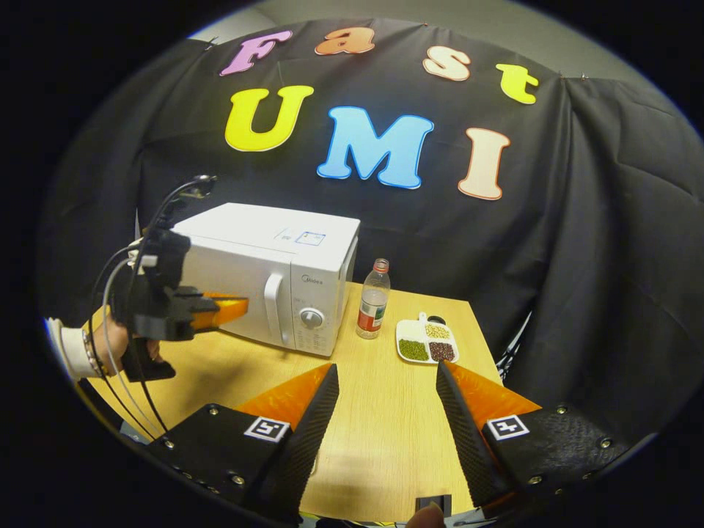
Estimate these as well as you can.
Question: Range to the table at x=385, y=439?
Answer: approx. 28.1 centimetres

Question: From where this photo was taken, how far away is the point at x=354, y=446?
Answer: approx. 26.5 centimetres

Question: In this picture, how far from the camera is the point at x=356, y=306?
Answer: approx. 66.1 centimetres

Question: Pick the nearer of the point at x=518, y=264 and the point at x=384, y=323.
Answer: the point at x=384, y=323

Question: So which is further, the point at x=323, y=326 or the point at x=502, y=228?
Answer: the point at x=502, y=228

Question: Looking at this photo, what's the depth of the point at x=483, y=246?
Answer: approx. 73.5 centimetres

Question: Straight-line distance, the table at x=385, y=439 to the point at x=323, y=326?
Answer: approx. 25.6 centimetres

